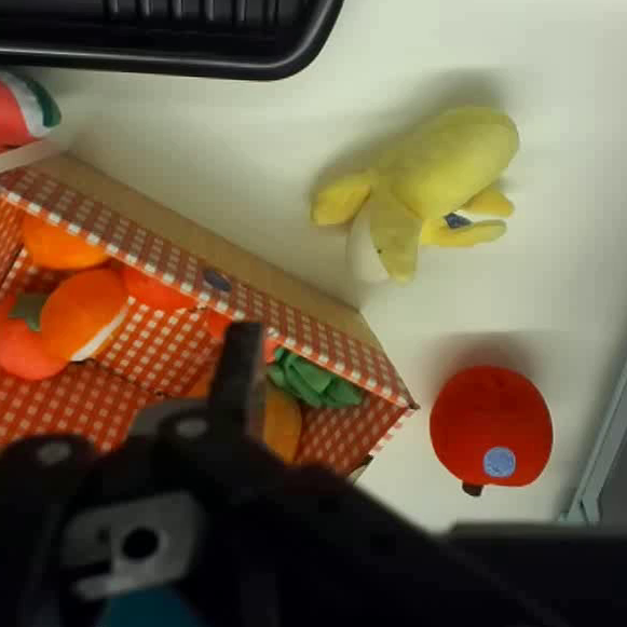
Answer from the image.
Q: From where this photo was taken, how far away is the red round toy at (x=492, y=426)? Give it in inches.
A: About 19.8in.
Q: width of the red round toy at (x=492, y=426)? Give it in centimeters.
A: Looks like 8.0cm.
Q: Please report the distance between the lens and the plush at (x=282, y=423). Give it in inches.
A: I'd estimate 19.8in.
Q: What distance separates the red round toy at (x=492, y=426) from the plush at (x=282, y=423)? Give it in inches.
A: They're about 5.3in apart.
